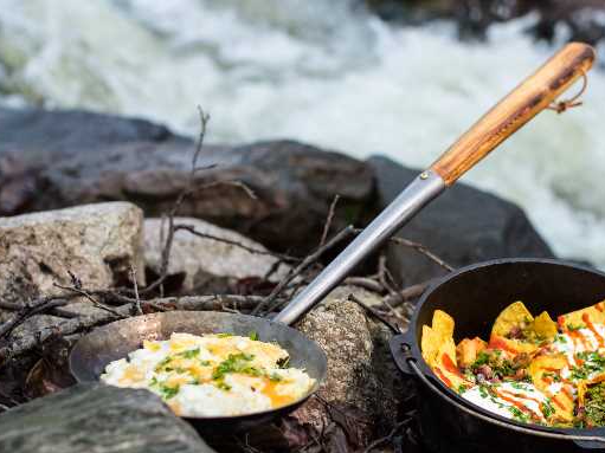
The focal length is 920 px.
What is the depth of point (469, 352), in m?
2.723
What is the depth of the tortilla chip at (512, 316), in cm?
279.1
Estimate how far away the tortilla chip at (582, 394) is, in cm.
254.2
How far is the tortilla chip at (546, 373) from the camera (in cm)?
261.3
